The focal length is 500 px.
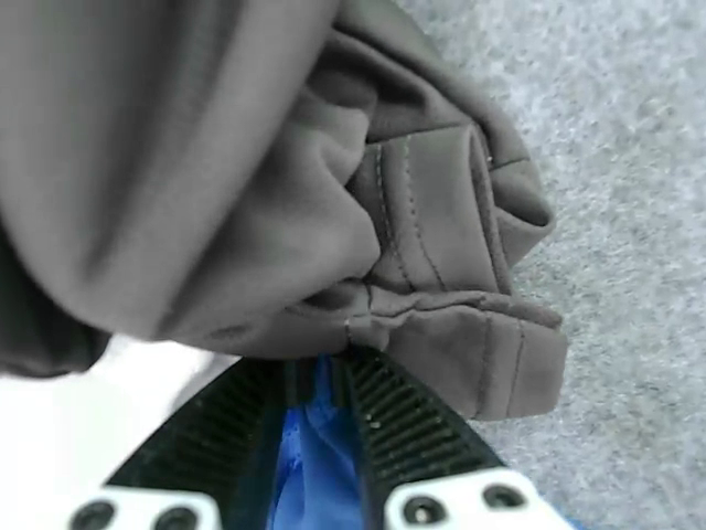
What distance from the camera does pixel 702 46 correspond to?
10.6 cm

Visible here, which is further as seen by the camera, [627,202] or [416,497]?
[627,202]

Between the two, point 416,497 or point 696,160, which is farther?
point 696,160

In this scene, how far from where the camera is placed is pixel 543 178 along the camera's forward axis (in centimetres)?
11.5

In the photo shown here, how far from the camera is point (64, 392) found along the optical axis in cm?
12.9

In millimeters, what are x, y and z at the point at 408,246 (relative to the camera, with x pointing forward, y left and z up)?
(108, -14, 3)

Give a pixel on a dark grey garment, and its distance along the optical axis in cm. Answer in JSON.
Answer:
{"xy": [419, 244], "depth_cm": 10.8}

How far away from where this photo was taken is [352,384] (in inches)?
4.08

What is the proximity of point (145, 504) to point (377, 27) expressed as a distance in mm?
90

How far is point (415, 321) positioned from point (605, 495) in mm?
92

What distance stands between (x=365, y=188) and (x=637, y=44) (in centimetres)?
6.4

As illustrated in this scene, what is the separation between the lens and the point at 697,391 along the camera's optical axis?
137mm

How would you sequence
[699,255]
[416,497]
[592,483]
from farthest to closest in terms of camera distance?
[592,483] > [699,255] > [416,497]

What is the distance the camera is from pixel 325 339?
111 mm

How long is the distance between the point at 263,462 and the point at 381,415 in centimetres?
2.3

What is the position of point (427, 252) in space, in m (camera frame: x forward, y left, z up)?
(0.108, -0.019, 0.002)

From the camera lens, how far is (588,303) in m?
0.127

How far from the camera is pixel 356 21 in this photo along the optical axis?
0.095 meters
